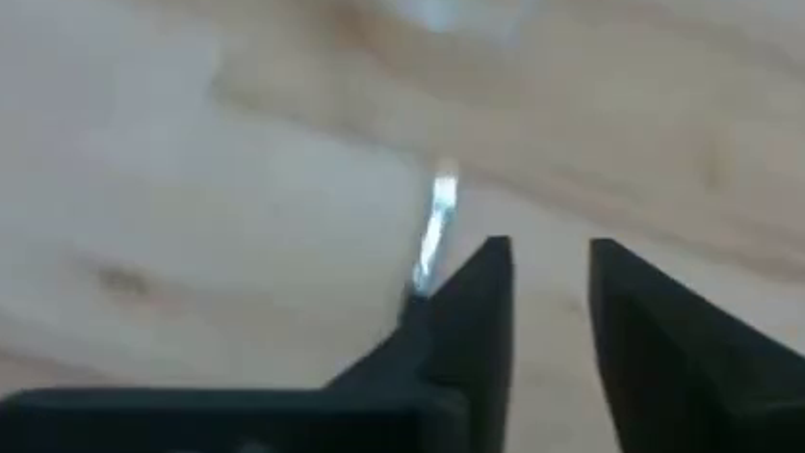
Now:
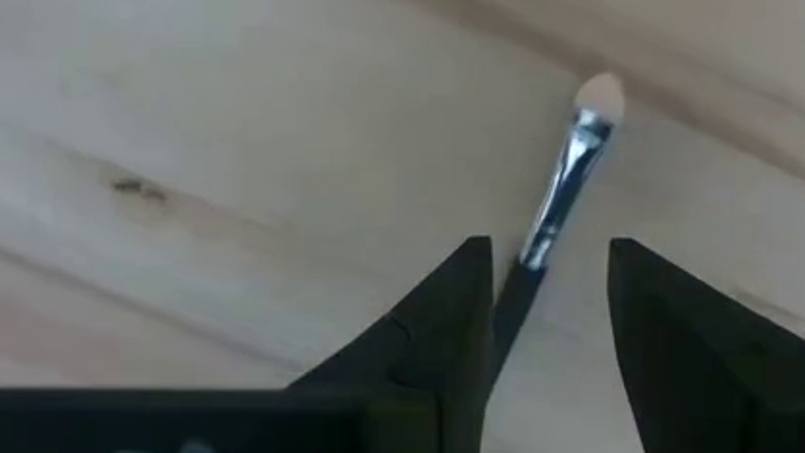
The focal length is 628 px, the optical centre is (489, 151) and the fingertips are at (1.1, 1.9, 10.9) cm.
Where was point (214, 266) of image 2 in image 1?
[179, 338]
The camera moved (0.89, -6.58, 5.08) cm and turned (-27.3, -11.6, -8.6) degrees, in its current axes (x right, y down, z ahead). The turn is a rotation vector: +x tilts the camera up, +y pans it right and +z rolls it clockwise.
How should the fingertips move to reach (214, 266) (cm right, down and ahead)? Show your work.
In image 1: (179, 338)
Lens distortion: small
Without the rotation = (179, 338) rotated by (27.3, 11.6, 8.6) degrees = (328, -6)
Parallax in y = -6 - 266 = -272 px
Pixels from centre = -6 - 151 = -157 px
Depth = (focal length * move down - pixels from centre * move ahead) / parallax = (628 * (-6.58) - (-157) * 5.08) / (-272) = (-4132.24 - (-797.56)) / (-272) = -3334.68 / (-272) = 12.3 cm
Right of the camera = (x - centre x) * depth / focal length = (214 - 489) * 12.3 / 628 = -5.4 cm
Down from the camera = (y - centre y) * depth / focal length = (266 - 151) * 12.3 / 628 = 2.3 cm
Offset = (right, down, depth) - fingertips = (-5.4, 2.3, 12.3) - (1.1, 1.9, 10.9) = (-6.5, 0.4, 1.4) cm
If I closed now, would that point be between the fingertips? no
